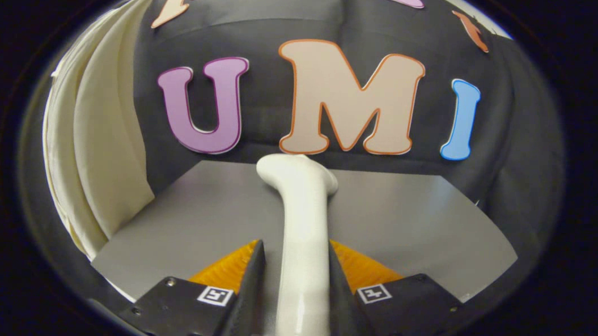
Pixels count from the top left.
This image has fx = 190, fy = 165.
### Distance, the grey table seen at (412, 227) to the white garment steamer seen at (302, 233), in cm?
14.1

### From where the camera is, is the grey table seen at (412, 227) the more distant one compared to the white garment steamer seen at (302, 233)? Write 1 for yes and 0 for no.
1

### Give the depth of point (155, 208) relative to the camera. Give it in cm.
19.7

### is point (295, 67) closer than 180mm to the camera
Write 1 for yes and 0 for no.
0

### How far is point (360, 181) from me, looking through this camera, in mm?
296

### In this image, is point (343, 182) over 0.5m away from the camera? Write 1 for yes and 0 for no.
0

